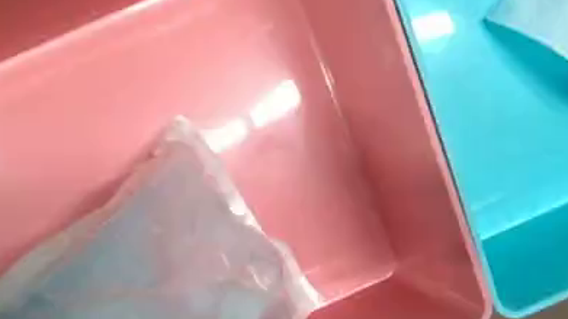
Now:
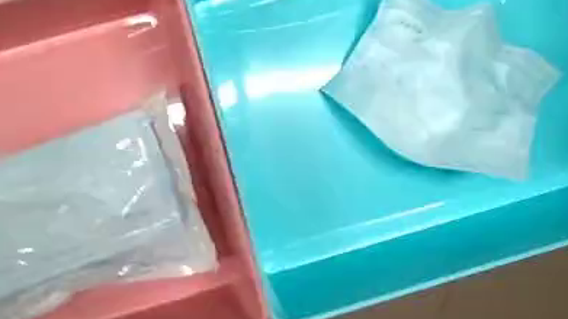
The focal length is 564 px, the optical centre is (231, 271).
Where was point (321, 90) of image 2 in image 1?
[485, 19]
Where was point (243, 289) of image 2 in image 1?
[429, 276]
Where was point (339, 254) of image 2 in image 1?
[521, 222]
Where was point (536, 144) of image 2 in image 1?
out of view
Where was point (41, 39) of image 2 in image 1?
[141, 2]
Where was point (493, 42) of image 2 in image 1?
out of view
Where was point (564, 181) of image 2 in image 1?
out of view
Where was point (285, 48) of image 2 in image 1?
out of view
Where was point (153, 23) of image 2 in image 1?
out of view
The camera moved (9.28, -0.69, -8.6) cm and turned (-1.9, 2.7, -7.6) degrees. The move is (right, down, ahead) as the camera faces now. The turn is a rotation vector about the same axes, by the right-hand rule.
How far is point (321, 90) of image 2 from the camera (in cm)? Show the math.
Match in image 1: (485, 19)
Lens distortion: small
Without the rotation = (485, 19) rotated by (1.9, -2.7, 7.6) degrees = (489, 36)
Disparity in x = 489 − 321 = 168 px
Pixels from centre = 489 − 231 = 258 px
Depth = (focal length × move right − pixels from centre × move ahead) ÷ disparity = (564 × 9.28 − 258 × (-8.6)) ÷ 168 = (5233.92 − (-2218.8)) ÷ 168 = 7452.72 ÷ 168 = 44.4 cm
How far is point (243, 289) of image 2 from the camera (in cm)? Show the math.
Match in image 1: (429, 276)
Lens distortion: small
Without the rotation = (429, 276) rotated by (1.9, -2.7, 7.6) degrees = (398, 281)
Disparity in x = 398 − 243 = 155 px
Pixels from centre = 398 − 231 = 167 px
Depth = (focal length × move right − pixels from centre × move ahead) ÷ disparity = (564 × 9.28 − 167 × (-8.6)) ÷ 155 = (5233.92 − (-1436.2)) ÷ 155 = 6670.12 ÷ 155 = 43.0 cm
